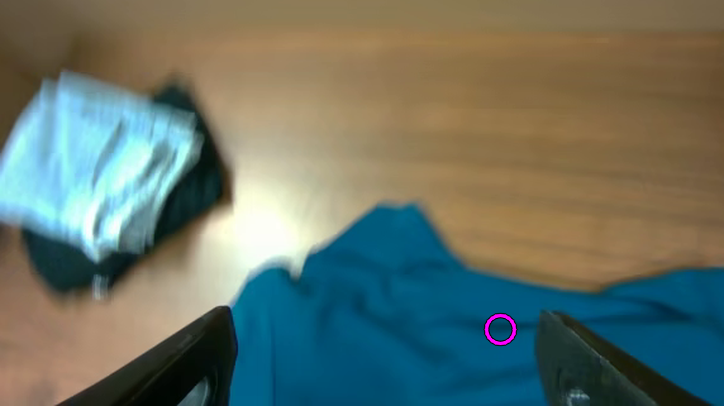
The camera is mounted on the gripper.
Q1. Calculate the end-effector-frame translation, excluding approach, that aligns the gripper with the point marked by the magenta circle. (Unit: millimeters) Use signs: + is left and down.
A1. (-119, +278)

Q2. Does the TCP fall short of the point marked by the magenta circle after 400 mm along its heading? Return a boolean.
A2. False

